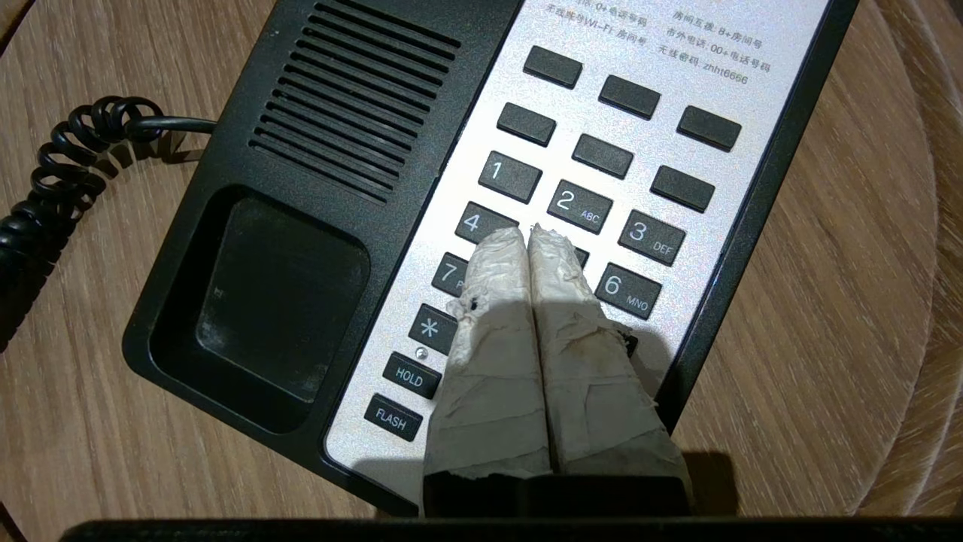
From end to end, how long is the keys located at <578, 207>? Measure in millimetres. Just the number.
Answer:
14
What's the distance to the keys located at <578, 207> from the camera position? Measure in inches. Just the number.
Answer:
4.9
